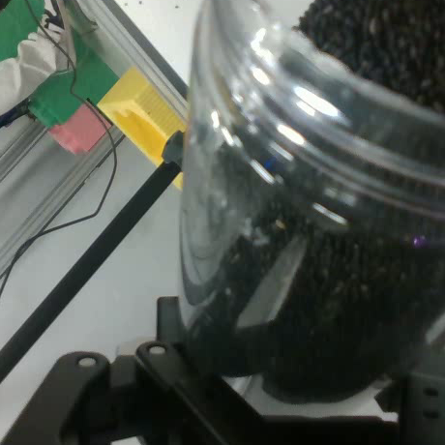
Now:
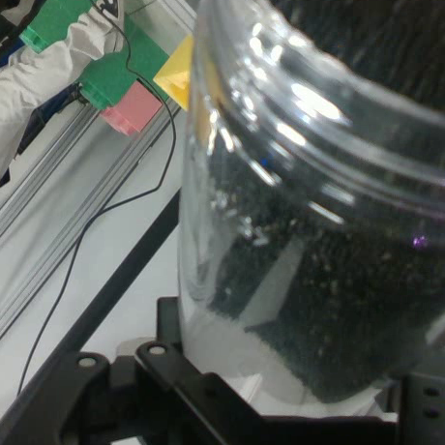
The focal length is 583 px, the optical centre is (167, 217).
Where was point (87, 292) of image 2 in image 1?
[24, 311]
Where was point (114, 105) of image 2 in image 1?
[62, 124]
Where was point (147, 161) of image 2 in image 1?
[93, 180]
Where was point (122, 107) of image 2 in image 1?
[70, 126]
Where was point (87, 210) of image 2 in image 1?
[30, 227]
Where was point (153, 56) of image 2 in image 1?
[101, 79]
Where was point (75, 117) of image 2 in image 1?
[22, 133]
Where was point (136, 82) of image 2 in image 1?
[83, 105]
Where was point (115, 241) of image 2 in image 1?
[56, 260]
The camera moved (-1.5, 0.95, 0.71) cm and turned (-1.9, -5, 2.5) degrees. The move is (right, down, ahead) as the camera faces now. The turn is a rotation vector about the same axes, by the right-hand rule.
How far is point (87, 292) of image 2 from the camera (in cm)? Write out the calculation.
In image 1: (24, 311)
Lens distortion: small
With the camera's turn undone = (24, 311) rotated by (1.9, 5, -2.5) degrees = (81, 295)
Disparity in x = 81 - 87 = -6 px, too small to triangulate
Depth ~ 173.6 cm
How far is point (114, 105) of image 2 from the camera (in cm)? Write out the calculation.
In image 1: (62, 124)
Lens distortion: small
With the camera's turn undone = (62, 124) rotated by (1.9, 5, -2.5) degrees = (109, 109)
Disparity in x = 109 - 114 = -5 px, too small to triangulate
Depth ~ 196.6 cm
